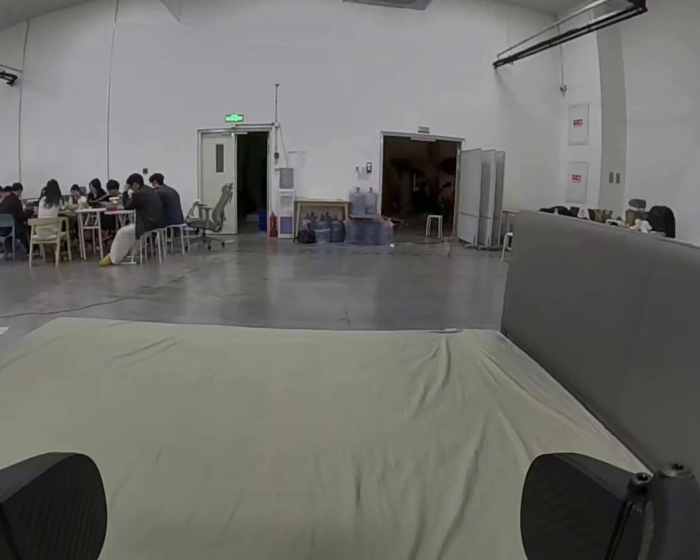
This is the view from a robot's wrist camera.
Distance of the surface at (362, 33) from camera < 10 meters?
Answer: Yes
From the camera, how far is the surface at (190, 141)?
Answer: 6.39 meters
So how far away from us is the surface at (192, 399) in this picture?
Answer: 0.92 meters
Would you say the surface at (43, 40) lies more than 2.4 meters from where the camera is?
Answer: Yes
